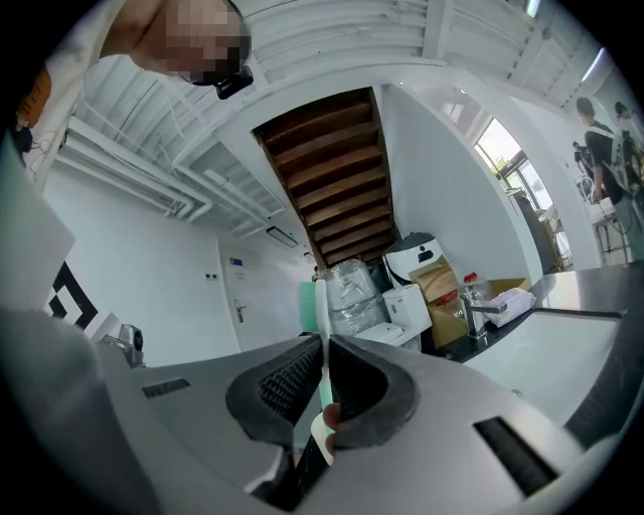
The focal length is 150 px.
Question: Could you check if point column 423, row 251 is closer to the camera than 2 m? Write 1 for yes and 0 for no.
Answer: 1

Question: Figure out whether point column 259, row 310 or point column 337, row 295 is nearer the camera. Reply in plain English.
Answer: Point column 337, row 295, I think.

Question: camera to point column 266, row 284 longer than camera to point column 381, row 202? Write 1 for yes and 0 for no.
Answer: 1

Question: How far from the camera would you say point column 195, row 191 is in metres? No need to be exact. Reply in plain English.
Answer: Approximately 1.3 m.

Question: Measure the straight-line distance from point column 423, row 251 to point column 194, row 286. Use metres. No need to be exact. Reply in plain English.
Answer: Roughly 2.5 m.

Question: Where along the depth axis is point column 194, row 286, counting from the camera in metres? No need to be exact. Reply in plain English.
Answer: Approximately 1.5 m.

